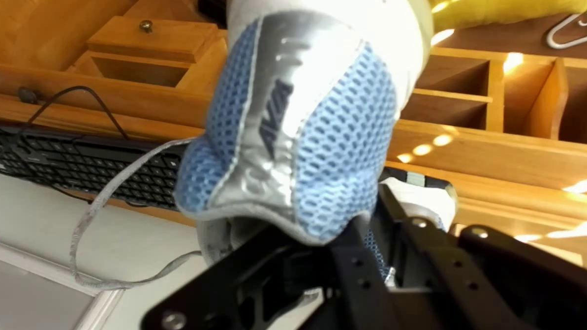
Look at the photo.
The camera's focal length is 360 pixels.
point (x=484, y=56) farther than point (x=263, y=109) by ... 38.7 cm.
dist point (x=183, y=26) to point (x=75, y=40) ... 25.9 cm.
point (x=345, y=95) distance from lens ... 10.6 cm.
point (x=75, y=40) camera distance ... 69.2 cm.
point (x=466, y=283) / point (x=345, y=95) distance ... 5.9 cm.
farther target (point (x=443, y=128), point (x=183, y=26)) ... Point (x=183, y=26).
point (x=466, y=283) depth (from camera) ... 8.9 cm.
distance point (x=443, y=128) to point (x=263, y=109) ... 28.5 cm.
